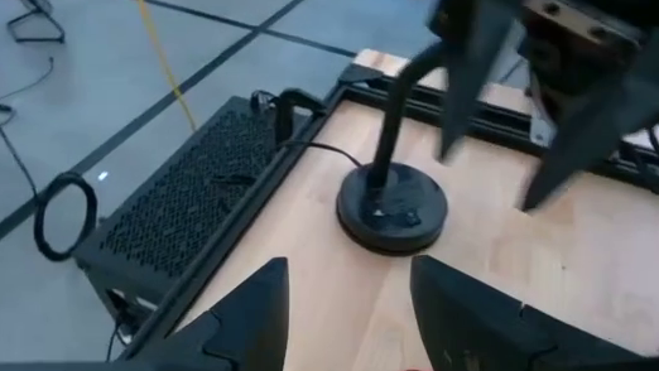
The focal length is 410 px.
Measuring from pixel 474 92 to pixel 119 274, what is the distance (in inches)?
28.09

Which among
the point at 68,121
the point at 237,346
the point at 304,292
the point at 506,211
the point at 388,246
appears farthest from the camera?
the point at 68,121

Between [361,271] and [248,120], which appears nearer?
[361,271]

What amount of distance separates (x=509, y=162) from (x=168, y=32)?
256.3 cm

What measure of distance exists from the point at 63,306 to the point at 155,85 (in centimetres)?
130.6

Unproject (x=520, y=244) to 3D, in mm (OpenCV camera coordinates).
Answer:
(219, 68, 477)

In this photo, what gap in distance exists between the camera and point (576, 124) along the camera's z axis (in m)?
0.154

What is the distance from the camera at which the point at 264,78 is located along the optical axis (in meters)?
2.287

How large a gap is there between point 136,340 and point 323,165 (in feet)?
0.986

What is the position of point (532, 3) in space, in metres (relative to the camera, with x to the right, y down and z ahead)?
(0.082, -0.074, 0.171)

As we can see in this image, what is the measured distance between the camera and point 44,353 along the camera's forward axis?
109.3 cm

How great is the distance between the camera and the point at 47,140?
175.3cm

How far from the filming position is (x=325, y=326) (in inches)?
14.88

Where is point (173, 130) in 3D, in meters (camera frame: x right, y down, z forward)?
(-0.729, -0.256, 1.882)

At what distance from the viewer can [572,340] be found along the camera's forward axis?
63 millimetres

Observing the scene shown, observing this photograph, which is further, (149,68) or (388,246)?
(149,68)

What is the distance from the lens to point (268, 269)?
0.314ft

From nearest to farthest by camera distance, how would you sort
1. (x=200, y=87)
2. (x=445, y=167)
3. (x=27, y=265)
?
(x=445, y=167) → (x=27, y=265) → (x=200, y=87)

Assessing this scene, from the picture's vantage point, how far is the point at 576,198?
0.541 metres

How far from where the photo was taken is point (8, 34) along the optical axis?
7.757 ft

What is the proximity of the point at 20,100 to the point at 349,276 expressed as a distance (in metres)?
2.230

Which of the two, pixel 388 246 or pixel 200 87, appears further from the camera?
pixel 200 87

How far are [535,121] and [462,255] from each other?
285 millimetres
